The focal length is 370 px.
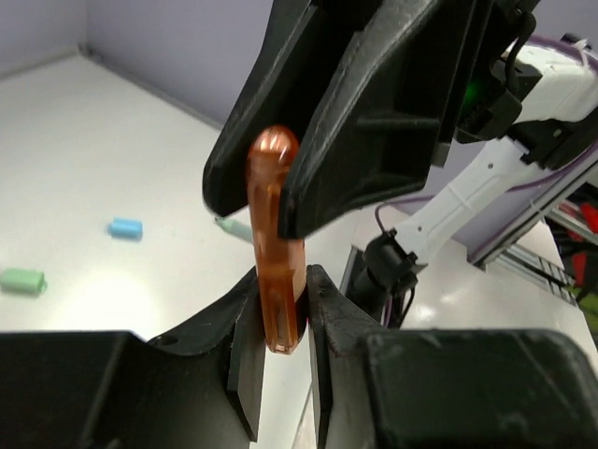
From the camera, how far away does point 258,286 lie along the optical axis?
0.113 meters

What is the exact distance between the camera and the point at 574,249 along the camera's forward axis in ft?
4.043

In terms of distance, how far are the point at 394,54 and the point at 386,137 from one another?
30mm

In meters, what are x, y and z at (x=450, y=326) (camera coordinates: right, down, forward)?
(0.279, 0.181, 0.680)

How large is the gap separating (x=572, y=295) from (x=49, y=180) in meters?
1.163

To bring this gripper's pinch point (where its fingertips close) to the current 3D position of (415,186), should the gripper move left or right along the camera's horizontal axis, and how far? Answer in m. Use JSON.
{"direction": "right", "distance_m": 0.048}

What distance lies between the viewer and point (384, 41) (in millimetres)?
99

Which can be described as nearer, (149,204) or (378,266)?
(378,266)

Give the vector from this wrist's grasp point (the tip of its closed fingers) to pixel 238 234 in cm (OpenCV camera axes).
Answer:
(-10.0, -0.9, 46.8)

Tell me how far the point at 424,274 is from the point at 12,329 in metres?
0.670

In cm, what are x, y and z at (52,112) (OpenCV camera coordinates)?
(-43.6, -20.5, 63.3)

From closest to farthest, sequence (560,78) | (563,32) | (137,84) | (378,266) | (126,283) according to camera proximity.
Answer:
(560,78), (126,283), (378,266), (563,32), (137,84)

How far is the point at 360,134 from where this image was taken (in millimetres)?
105

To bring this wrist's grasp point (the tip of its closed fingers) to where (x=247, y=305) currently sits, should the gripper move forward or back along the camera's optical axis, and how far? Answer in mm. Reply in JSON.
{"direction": "back", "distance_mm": 52}

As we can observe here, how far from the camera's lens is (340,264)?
67.2cm

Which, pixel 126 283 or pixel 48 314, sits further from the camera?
pixel 126 283

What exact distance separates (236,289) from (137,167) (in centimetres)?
59.5

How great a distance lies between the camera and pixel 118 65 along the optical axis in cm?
83.5

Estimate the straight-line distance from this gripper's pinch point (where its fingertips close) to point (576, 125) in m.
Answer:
0.383

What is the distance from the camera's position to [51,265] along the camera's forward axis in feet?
1.516

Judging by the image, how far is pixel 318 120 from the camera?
3.66 inches

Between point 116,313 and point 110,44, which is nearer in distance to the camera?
point 116,313

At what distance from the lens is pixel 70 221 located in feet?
1.679

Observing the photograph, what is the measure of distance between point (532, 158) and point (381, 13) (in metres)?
0.390

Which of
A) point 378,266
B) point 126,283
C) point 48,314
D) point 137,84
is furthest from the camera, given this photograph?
point 137,84

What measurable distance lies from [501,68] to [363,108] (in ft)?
0.666

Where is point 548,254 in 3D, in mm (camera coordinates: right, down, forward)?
(702, 72, 1032)
